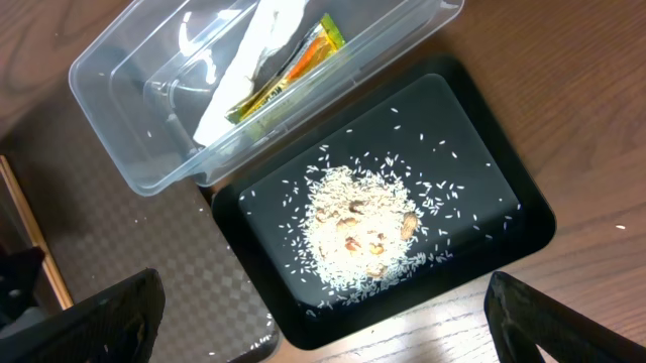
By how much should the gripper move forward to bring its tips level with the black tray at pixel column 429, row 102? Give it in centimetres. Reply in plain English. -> About 23.7cm, forward only.
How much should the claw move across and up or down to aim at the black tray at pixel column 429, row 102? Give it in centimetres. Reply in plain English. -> Approximately 10.1cm to the right and 1.0cm up.
